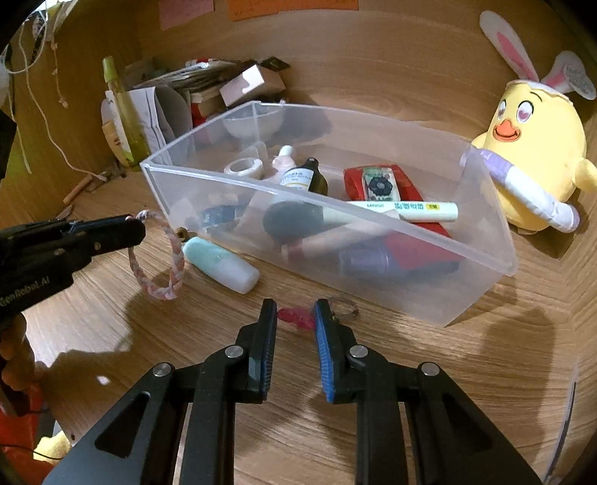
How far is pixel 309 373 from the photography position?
0.393ft

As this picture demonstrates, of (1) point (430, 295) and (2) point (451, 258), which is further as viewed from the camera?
(1) point (430, 295)

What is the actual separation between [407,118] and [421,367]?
1.098 feet

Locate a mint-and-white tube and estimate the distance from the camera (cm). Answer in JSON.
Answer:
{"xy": [221, 265], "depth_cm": 15.7}

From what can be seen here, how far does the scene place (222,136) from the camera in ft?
0.729

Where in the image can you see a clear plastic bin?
(487,240)

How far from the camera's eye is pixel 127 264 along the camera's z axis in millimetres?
182

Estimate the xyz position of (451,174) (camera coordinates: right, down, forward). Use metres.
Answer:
(0.159, -0.071, 0.199)

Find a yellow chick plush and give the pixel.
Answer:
(533,164)

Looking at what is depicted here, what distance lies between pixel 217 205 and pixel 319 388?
0.426ft

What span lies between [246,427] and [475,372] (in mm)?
147

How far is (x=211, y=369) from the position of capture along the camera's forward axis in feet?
0.211

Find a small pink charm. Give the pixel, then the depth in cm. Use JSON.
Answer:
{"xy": [297, 318], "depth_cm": 13.0}

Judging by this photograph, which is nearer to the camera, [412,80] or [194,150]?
[194,150]

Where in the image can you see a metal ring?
(346,309)

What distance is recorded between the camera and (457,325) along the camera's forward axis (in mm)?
131

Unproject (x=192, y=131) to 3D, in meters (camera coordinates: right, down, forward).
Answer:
(-0.099, -0.105, 0.187)

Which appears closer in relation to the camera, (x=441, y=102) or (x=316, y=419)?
(x=316, y=419)

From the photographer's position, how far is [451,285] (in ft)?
0.332

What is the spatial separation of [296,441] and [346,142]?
0.262 m

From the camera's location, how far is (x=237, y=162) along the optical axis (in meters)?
0.231

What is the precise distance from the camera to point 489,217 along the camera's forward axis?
0.112 m
